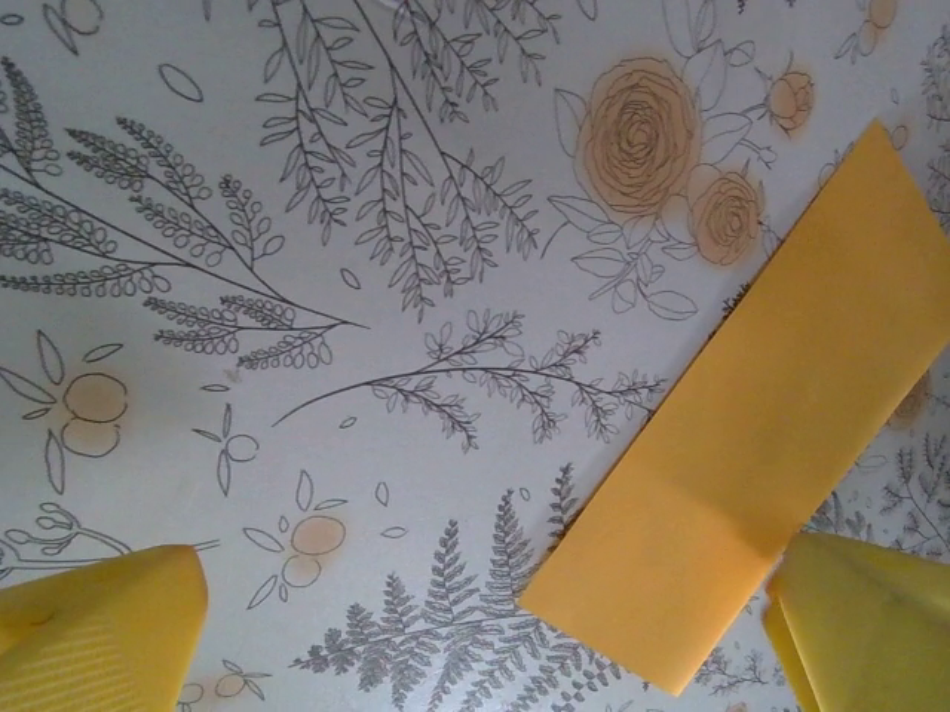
Question: What lateral offset do the fingertips have to make up to be aligned with the fern-printed table cover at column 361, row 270?
Answer: 1.1 inches left.

Question: vertical offset of the fern-printed table cover from the tool axis in the end effector's frame?
Answer: 1.3 inches up.

Question: Suppose you drive the end effector forward by 2 inches. Would you still come up short of the paper at column 763, row 423? (yes/no)
Answer: Yes.

Question: The paper at column 763, row 423, relative to the gripper: left side or right side?
Answer: Right.

Question: How far is the fern-printed table cover in front of your fingers, counting only the direction they point?
Answer: 2.1 inches.

